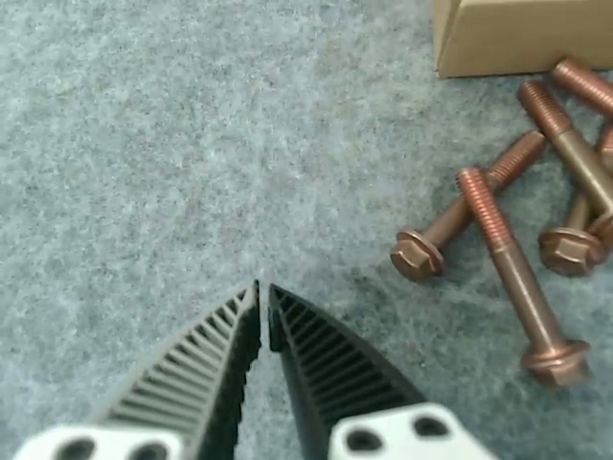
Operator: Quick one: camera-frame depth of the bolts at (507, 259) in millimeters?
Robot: From the viewpoint of this photo, the bolts at (507, 259) are 136 millimeters away.
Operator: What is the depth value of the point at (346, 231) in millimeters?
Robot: The point at (346, 231) is at a depth of 161 millimeters.
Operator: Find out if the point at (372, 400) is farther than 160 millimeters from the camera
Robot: nope
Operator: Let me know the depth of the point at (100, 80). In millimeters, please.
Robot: The image puts the point at (100, 80) at a depth of 194 millimeters.
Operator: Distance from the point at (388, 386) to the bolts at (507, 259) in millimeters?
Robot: The distance separating the bolts at (507, 259) and the point at (388, 386) is roughly 72 millimeters.
